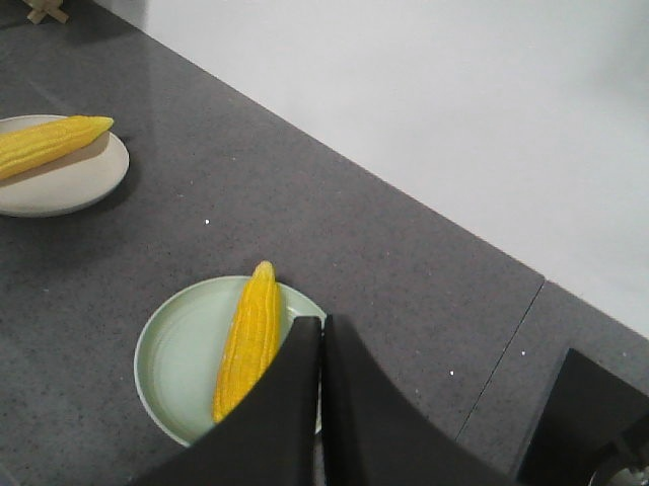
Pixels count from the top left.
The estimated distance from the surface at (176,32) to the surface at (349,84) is 37.9 cm.
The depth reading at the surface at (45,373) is 44.5 cm.
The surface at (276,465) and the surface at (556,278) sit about 71.5 cm from each other.
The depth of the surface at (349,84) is 75.6 cm.
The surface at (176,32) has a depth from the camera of 92.7 cm.
